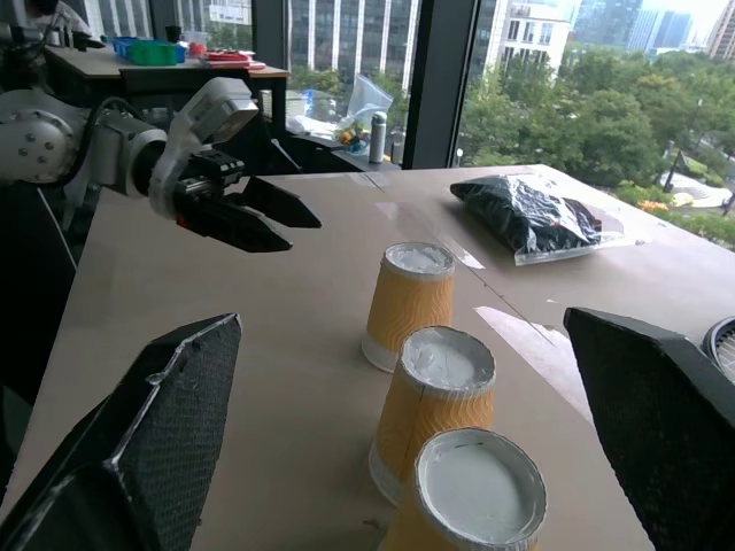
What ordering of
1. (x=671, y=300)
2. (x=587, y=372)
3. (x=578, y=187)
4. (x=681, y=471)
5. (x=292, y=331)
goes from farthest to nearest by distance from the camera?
(x=578, y=187), (x=671, y=300), (x=292, y=331), (x=587, y=372), (x=681, y=471)

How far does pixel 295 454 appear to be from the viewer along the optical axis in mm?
280

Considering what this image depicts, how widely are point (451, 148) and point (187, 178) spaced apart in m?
1.081

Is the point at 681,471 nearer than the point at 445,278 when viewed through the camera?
Yes

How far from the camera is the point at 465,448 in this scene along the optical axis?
19.4 cm

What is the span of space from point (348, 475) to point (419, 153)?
110.0cm

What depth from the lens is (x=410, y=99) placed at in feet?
4.068

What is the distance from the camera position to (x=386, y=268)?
0.330m

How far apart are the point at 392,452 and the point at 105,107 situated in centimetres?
33.2

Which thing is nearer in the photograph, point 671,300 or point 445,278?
point 445,278

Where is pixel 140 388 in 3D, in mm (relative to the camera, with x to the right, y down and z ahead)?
(-32, 16, 66)

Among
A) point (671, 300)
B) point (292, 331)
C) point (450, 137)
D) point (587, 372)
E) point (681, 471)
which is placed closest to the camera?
point (681, 471)

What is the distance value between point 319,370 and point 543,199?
1.249ft

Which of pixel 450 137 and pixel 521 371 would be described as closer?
pixel 521 371

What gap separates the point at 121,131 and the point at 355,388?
0.261 metres

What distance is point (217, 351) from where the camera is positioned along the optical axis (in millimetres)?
88

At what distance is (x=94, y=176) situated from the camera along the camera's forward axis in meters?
0.346

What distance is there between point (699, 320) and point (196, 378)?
51.2 cm

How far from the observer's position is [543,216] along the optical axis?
536 millimetres

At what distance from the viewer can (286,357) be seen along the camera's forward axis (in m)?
0.352

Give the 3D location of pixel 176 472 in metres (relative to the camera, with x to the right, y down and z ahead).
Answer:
(-0.028, 0.030, 0.068)

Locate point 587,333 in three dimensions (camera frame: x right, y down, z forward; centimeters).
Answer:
(4.7, 1.2, 9.3)

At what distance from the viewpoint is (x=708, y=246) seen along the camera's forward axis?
24.10 inches
